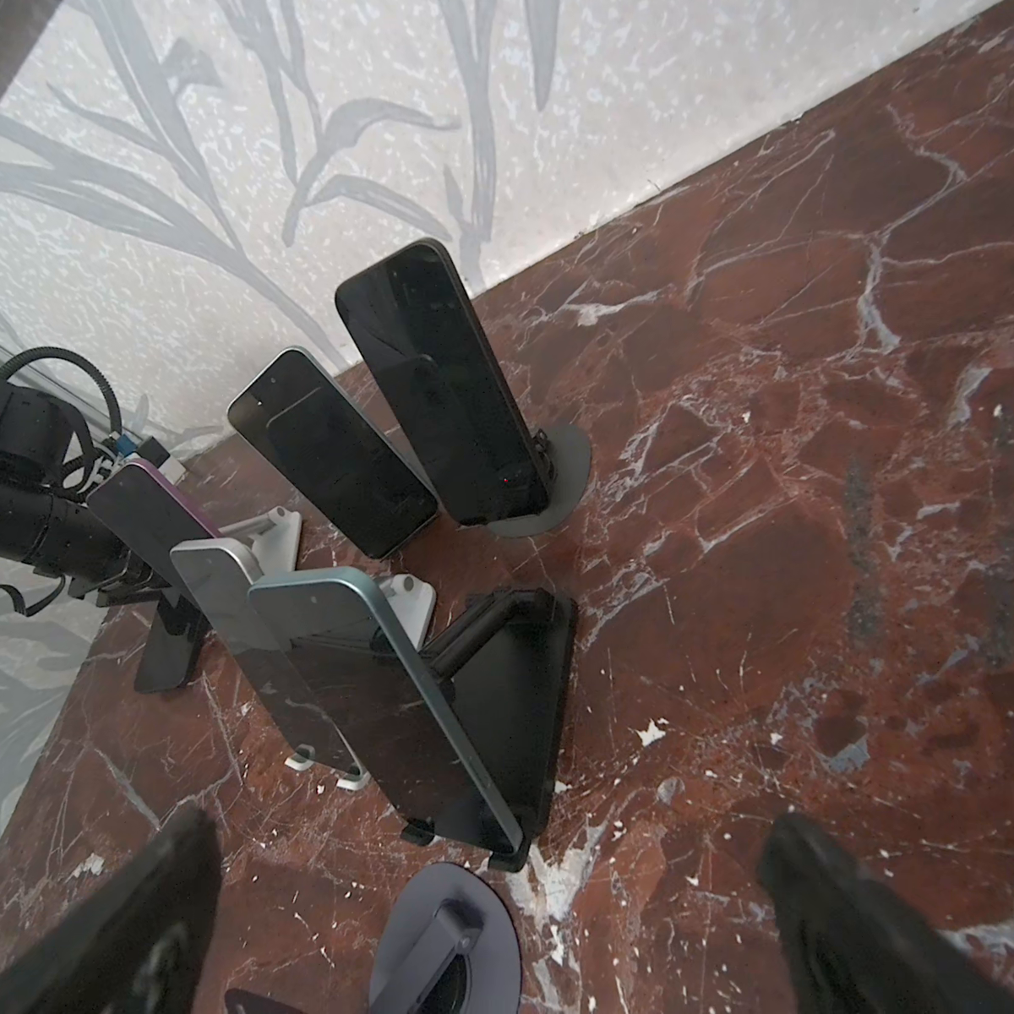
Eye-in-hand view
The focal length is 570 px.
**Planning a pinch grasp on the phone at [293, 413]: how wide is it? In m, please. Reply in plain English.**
The span of the phone at [293, 413] from edge to edge is 0.068 m.

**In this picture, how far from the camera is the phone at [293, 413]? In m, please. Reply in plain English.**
Seen from the camera, the phone at [293, 413] lies at a depth of 0.378 m.

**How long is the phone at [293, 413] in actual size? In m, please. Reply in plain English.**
From one end to the other, the phone at [293, 413] is roughly 0.145 m.

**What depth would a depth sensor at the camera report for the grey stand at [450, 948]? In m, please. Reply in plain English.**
From the viewpoint of this photo, the grey stand at [450, 948] is 0.251 m away.

